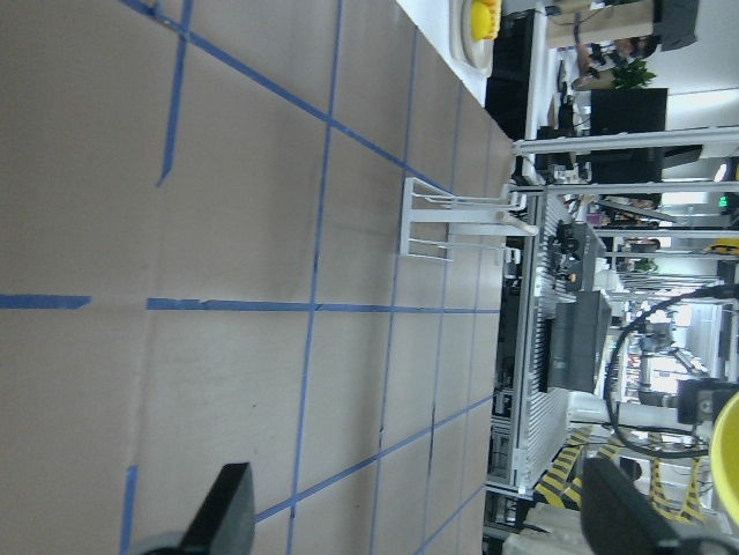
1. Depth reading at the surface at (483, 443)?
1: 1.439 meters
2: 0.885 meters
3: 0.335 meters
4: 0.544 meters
1: 1.439 meters
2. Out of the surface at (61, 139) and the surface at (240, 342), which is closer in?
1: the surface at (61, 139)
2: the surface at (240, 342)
1: the surface at (61, 139)
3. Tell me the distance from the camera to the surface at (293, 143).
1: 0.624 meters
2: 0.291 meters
1: 0.624 meters
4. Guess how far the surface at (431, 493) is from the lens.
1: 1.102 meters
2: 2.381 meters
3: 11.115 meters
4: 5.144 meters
1: 1.102 meters
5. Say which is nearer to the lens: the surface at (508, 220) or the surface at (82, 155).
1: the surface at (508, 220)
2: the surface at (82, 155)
2: the surface at (82, 155)
